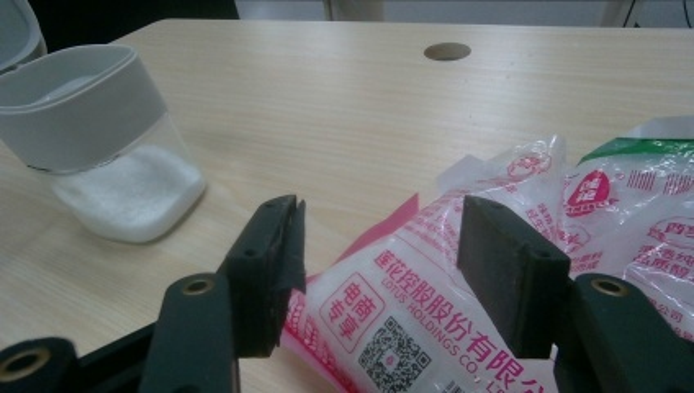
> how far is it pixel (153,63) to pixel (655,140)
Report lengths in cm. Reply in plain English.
Measured point to point, pixel (153,63) and pixel (655,140) are 54.9 centimeters apart.
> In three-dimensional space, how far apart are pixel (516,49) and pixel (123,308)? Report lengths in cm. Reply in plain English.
As the crow flies, pixel (516,49) to pixel (123,308) is 40.3 centimeters.
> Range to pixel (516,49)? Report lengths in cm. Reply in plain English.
Pixel (516,49) sits 36.2 centimeters from the camera.
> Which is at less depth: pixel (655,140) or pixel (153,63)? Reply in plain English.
Of pixel (655,140) and pixel (153,63), the one in front from the camera's view is pixel (655,140).
